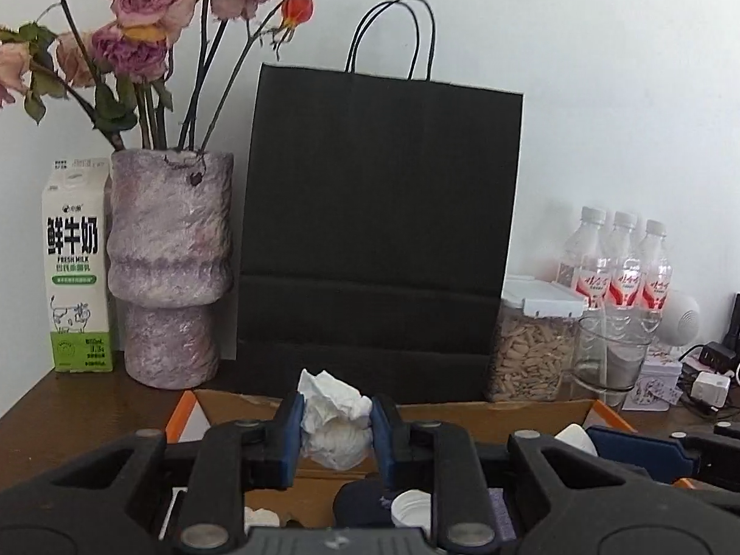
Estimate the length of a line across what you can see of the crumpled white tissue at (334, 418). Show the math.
Real size ≈ 3.0 cm
Opposite edges: (334, 377), (334, 470)
Size in pixels = 470 - 377 = 93 px
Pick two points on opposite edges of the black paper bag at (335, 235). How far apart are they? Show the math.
Real size ≈ 25.1 cm
Opposite edges: (243, 226), (507, 253)
Size in pixels = sqrt((507 - 243)^2 + (253 - 226)^2) = 265 px
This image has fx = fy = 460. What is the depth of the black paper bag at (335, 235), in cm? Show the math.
Distance from the camera = focal length * real size / size in pixels = 460 * 25.1 / 265 = 43.6 cm
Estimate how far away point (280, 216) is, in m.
0.410
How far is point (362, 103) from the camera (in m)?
0.396
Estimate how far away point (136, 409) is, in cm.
40.2
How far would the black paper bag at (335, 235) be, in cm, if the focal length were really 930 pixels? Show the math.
Distance from the camera = focal length * real size / size in pixels = 930 * 25.1 / 265 = 88.1 cm
